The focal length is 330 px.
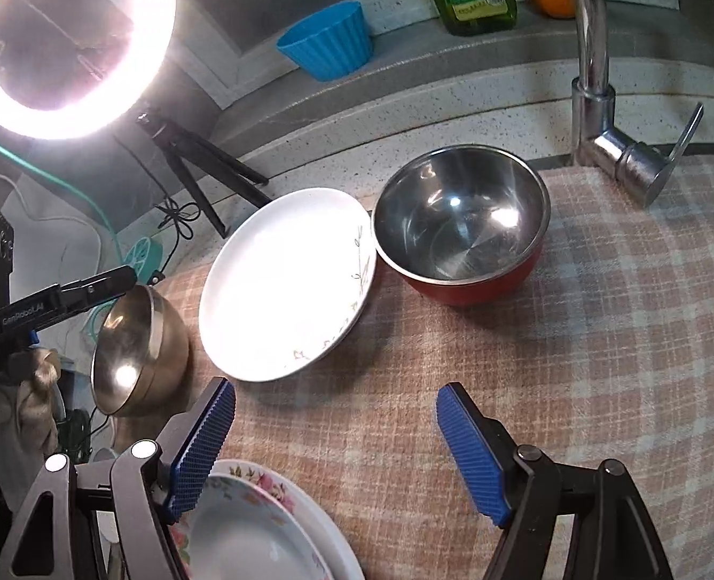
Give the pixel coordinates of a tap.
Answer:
(604, 105)

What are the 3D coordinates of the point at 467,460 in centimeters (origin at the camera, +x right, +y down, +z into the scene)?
(3.4, 5.1, 8.5)

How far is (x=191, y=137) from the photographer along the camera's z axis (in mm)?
293

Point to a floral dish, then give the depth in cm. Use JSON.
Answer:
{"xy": [267, 568], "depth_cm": 17.7}

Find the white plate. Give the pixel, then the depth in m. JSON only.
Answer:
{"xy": [286, 281], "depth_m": 0.296}

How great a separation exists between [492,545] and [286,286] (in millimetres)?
263

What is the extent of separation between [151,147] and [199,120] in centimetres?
8.4

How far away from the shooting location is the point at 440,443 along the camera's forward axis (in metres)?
0.180

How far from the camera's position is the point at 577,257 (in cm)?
18.9

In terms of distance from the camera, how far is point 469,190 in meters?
0.214

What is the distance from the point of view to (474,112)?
324 millimetres

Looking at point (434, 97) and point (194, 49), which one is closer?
point (434, 97)

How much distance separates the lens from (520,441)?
162 millimetres

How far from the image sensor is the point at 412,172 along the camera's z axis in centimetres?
21.5

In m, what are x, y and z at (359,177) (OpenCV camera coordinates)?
(0.004, -0.128, 0.360)

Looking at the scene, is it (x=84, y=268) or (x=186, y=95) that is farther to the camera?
(x=84, y=268)

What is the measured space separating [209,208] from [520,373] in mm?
383

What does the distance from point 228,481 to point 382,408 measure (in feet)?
0.393

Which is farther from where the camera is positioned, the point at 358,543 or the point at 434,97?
the point at 434,97

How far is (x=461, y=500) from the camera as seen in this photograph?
0.161m
